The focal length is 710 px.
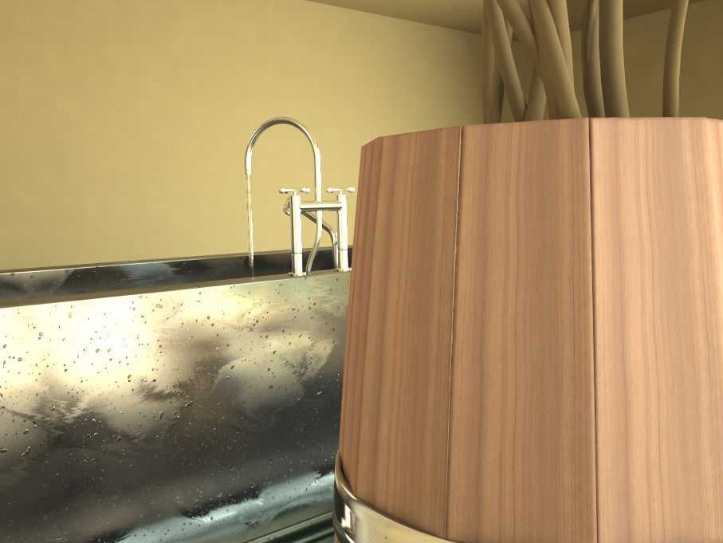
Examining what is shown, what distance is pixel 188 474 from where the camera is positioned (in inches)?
70.9

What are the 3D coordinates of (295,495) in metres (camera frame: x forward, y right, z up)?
(2.01, -0.19, -0.63)

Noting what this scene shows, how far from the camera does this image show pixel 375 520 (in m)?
0.30

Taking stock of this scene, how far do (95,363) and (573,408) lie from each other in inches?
61.3

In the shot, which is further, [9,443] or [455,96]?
[455,96]

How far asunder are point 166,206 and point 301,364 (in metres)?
3.56

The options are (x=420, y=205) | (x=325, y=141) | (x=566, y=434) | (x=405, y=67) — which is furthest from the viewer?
(x=405, y=67)

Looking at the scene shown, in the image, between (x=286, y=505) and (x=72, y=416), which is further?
(x=286, y=505)

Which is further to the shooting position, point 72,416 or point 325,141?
point 325,141

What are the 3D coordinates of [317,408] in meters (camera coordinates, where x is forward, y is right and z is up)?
(2.04, -0.13, -0.39)

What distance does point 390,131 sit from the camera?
654cm

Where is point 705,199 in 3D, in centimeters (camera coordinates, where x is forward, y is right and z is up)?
(26, 13, 3)

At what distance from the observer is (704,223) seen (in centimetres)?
26

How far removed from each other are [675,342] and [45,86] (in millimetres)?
5087

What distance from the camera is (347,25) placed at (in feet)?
20.2

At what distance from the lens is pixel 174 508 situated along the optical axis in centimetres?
178

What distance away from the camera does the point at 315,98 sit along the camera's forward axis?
600 cm

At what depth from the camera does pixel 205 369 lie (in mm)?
1813

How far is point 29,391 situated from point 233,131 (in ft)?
13.8

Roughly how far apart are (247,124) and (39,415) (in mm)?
4305

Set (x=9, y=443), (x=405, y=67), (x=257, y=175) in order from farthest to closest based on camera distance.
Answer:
(x=405, y=67) > (x=257, y=175) > (x=9, y=443)

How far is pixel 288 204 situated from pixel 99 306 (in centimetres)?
74

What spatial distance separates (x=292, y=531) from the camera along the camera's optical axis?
2.02 meters
